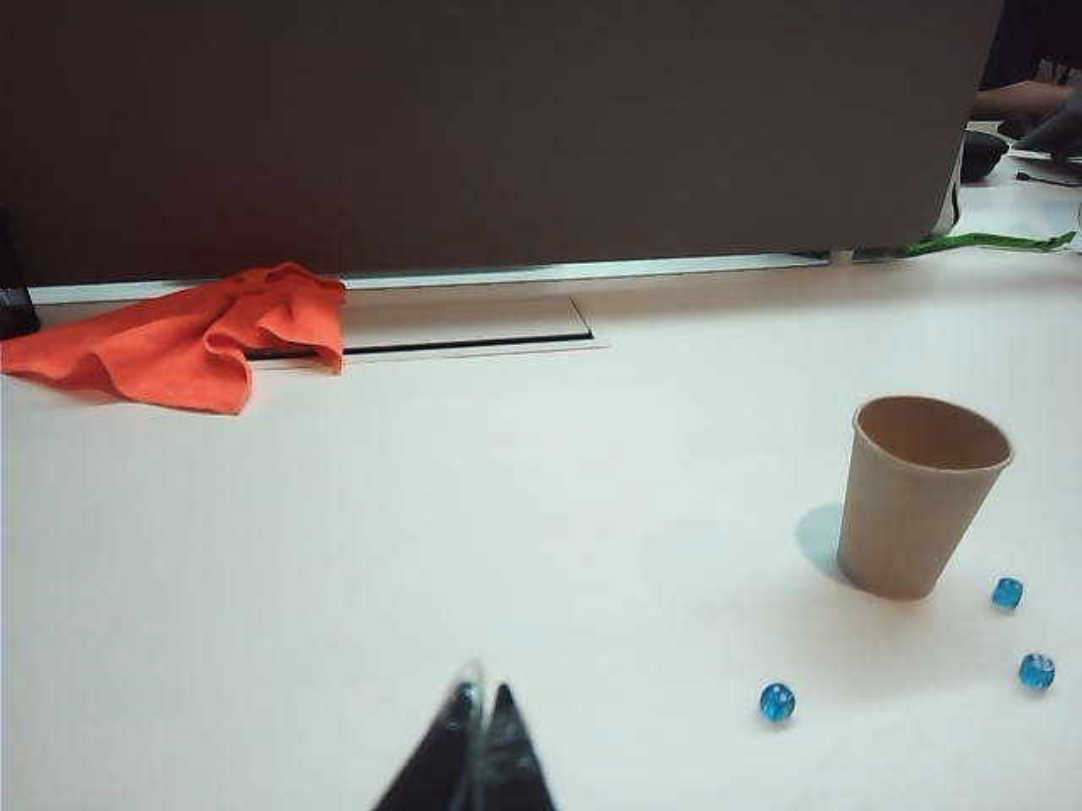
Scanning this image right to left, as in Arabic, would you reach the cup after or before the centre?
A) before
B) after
A

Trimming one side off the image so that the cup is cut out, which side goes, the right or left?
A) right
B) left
A

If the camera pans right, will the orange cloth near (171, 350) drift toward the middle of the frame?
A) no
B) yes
A

